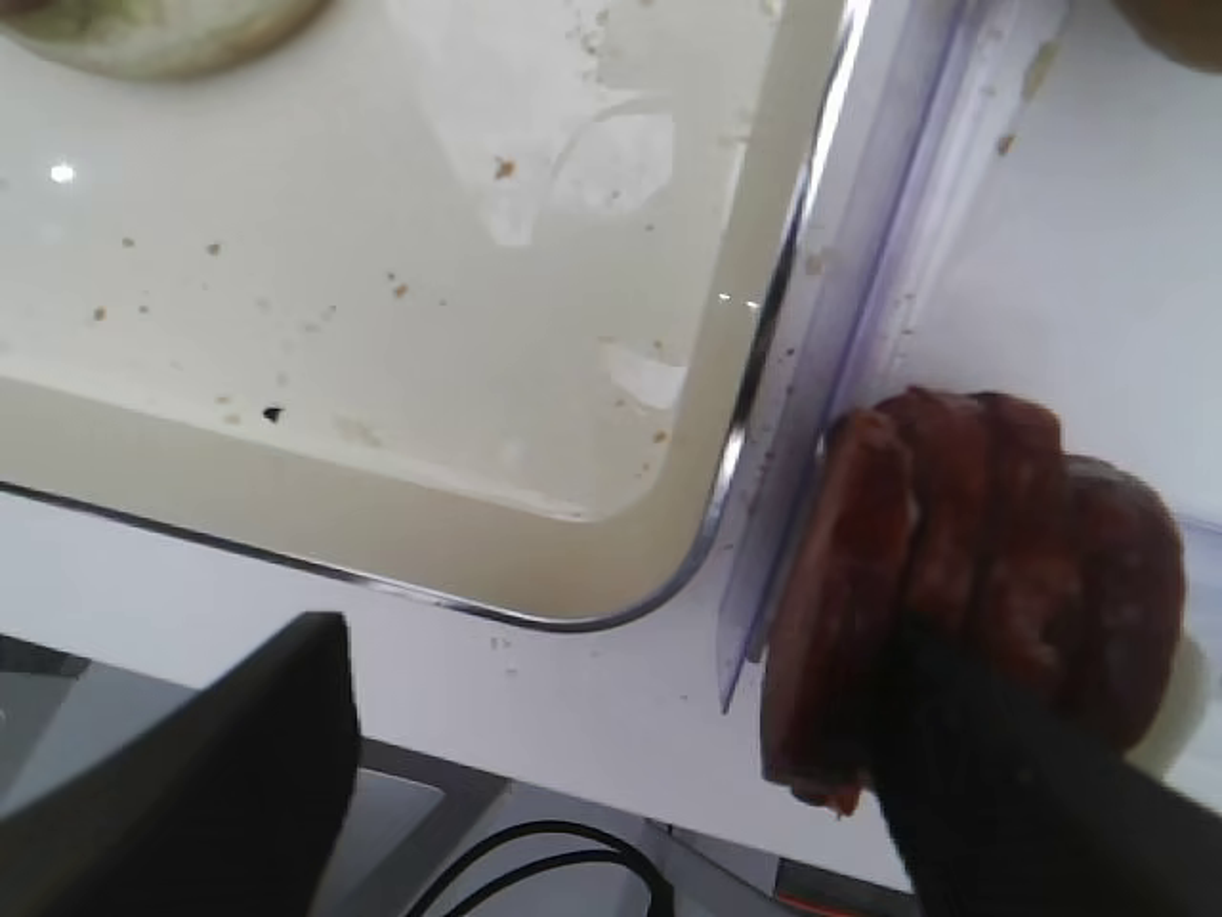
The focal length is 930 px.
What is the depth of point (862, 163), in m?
0.160
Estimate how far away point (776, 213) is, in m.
0.162
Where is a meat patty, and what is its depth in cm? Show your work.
Position in the image: (842, 591)
Endpoints: (799, 791), (877, 413)
Apparent size = √((877 − 799)² + (791 − 413)²) = 386 px
Actual size ≈ 5.3 cm
Distance = focal length × actual size ÷ apparent size = 930 × 5.3 ÷ 386 = 12.8 cm
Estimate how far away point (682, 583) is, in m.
0.167
